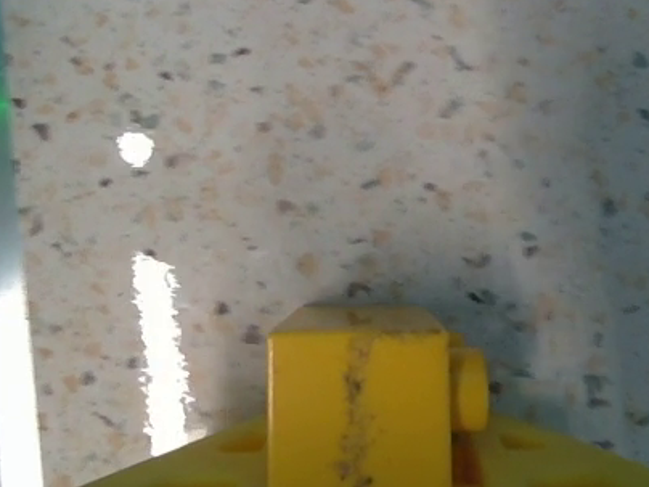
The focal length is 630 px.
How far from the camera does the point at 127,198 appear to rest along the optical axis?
0.103 metres

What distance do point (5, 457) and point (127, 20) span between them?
0.238 ft

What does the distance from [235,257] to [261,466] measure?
0.116 ft

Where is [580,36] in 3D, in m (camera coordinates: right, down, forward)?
(0.041, -0.033, 0.095)

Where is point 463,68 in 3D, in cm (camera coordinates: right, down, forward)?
(2.2, -2.8, 9.7)

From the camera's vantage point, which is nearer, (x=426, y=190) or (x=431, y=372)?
(x=431, y=372)

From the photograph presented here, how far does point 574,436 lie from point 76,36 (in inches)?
3.99

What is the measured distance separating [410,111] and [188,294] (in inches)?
1.78

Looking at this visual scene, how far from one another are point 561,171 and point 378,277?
0.033 m

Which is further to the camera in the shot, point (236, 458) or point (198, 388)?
point (198, 388)

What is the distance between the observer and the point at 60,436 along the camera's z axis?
10.3cm

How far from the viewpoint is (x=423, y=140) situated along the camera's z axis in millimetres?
98

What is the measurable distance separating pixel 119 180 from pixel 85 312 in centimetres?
2.1

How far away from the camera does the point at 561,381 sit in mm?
95

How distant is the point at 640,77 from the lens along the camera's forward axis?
0.094 metres

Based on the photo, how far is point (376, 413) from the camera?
6.9 centimetres

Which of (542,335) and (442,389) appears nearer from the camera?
(442,389)

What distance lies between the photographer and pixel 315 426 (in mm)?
70

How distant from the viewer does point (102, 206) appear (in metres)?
0.103

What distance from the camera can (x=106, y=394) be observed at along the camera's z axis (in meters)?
0.102

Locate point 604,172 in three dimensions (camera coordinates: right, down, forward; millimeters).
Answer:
(44, -11, 95)
